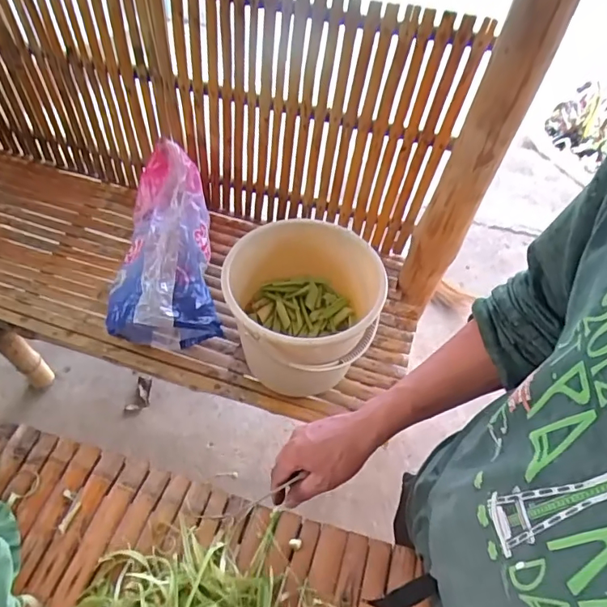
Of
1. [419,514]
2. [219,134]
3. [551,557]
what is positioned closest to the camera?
[551,557]

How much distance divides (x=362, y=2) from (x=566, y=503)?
0.996m

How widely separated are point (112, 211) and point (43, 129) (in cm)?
30.9

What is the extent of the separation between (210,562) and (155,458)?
906mm

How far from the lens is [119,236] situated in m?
1.344

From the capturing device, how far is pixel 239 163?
4.375 ft

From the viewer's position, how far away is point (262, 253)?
1.002 m

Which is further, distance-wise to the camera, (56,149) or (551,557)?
(56,149)

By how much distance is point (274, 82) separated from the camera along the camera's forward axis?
1.158 metres

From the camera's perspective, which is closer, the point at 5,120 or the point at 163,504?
the point at 163,504

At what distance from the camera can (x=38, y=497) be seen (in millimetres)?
602

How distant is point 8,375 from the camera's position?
1.564m

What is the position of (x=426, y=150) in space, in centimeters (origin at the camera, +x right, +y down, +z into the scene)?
(28.4, -35.2, 111.6)

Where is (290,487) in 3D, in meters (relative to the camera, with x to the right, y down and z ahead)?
(-0.016, 0.216, 0.569)

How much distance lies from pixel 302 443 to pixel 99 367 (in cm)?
116.7

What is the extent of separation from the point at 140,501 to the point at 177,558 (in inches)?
3.27

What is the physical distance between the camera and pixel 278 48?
1.035m

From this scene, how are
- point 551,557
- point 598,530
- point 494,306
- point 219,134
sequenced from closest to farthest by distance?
point 598,530 < point 551,557 < point 494,306 < point 219,134

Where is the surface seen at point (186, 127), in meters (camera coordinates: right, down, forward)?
(-0.306, -0.461, 1.272)

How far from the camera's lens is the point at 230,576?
1.841ft

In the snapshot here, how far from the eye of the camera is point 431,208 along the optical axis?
1.123m

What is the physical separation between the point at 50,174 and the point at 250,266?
2.721ft

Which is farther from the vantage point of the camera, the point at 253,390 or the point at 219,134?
the point at 219,134
